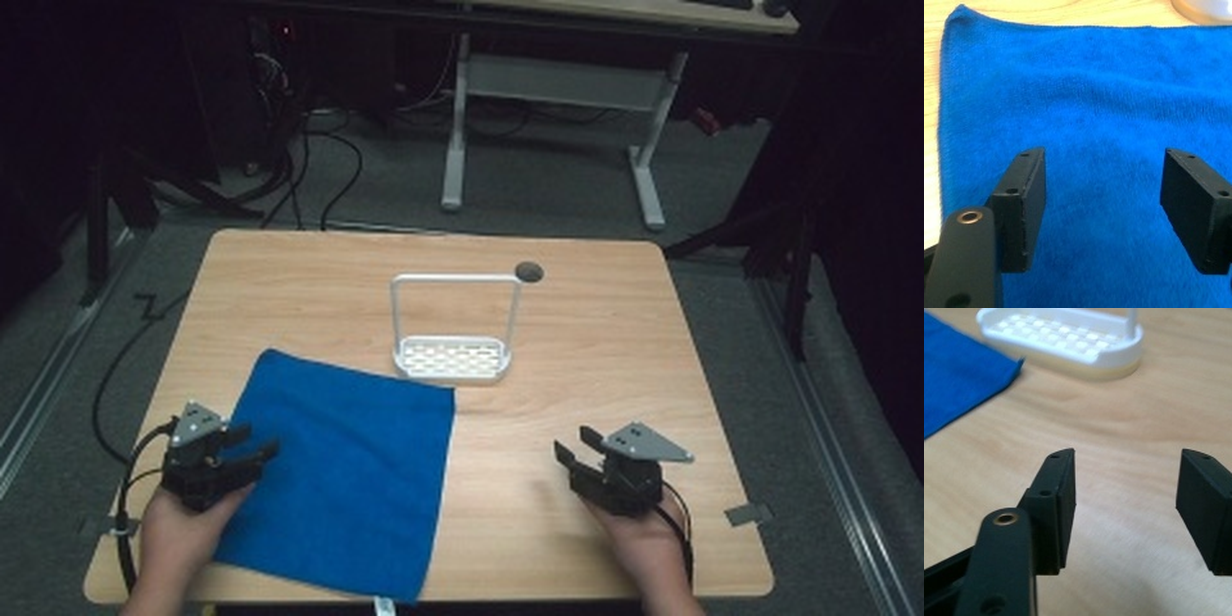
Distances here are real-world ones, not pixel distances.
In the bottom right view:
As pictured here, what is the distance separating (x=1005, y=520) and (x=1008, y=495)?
100mm

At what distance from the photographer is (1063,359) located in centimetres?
23.9

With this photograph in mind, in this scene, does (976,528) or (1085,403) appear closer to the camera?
(976,528)

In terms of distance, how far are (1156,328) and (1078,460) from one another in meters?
0.197

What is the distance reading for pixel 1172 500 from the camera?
0.157 metres

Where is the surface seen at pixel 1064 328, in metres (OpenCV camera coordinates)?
(-0.013, -0.130, 0.276)

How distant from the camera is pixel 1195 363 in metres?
0.244

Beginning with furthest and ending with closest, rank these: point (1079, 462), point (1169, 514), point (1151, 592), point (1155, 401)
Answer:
1. point (1155, 401)
2. point (1079, 462)
3. point (1169, 514)
4. point (1151, 592)

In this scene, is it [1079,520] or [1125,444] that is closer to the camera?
[1079,520]

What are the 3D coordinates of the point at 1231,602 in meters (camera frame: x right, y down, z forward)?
(0.069, 0.063, 0.120)

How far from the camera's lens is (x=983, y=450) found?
195 millimetres

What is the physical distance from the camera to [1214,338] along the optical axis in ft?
0.886

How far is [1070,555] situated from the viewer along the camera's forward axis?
0.143 m

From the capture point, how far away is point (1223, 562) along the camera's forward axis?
7.5 centimetres

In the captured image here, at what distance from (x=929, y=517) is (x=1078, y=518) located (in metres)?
0.083

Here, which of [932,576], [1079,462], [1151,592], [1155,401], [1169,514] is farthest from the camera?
[1155,401]

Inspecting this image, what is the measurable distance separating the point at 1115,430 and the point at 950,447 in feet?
0.370

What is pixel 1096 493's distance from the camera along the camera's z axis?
0.541 feet

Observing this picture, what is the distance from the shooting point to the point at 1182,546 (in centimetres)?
13.9

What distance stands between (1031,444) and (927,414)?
91mm

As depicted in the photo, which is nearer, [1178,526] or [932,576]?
[932,576]

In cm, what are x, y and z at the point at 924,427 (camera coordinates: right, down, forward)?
(-11.0, -2.5, 21.6)

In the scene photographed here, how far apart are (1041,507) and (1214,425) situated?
0.161 m
